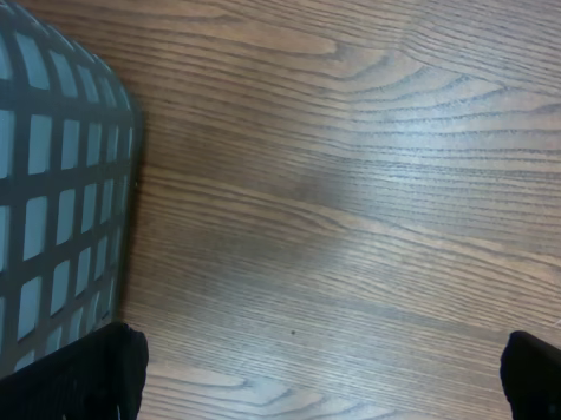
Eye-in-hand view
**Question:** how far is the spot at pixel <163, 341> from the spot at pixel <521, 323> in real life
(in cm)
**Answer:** Straight line: 30.3cm.

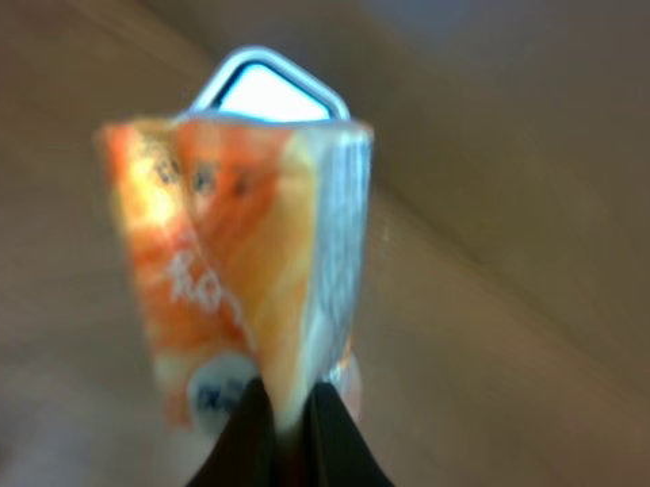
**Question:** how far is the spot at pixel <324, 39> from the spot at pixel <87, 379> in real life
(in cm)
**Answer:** Straight line: 26.6cm.

